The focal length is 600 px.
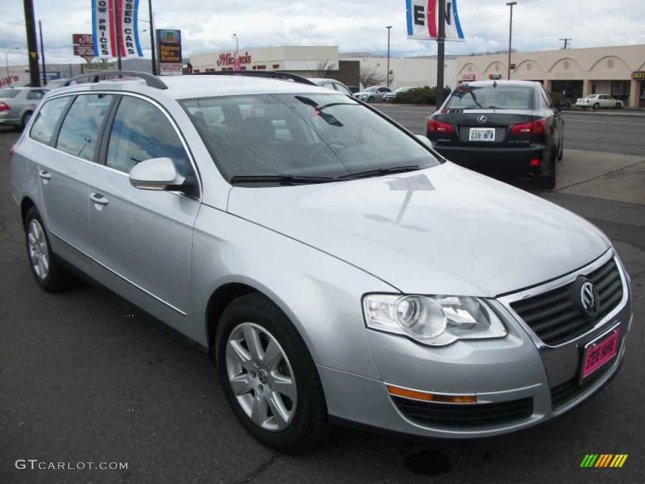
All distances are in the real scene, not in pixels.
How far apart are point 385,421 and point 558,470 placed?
0.86m

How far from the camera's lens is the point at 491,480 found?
2514mm

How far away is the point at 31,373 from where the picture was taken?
354 cm

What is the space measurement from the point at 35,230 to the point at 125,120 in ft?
5.62

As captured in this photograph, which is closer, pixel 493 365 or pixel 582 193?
pixel 493 365

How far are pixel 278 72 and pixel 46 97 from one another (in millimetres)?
1961

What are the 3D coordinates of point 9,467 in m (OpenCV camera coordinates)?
(-1.39, 1.00, 2.67)

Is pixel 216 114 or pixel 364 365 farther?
pixel 216 114

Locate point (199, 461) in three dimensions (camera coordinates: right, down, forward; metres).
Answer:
(-0.55, 0.98, 2.68)

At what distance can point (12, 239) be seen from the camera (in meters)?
6.56

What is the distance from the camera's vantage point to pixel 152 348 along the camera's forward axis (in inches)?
151

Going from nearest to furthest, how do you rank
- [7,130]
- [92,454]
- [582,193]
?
1. [92,454]
2. [582,193]
3. [7,130]

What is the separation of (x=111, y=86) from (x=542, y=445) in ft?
11.0

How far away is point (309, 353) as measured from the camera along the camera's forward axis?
2.41m

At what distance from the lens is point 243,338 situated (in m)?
2.77

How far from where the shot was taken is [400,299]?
2238 millimetres

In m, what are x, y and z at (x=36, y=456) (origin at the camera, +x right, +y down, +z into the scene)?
(-1.30, 0.98, 2.74)

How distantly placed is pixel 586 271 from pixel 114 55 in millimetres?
22973

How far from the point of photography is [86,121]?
415 centimetres

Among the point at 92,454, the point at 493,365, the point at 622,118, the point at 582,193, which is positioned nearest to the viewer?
the point at 493,365

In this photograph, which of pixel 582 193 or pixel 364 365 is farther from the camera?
pixel 582 193

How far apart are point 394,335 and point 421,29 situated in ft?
36.2

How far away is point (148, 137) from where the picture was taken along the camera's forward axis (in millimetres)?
3490
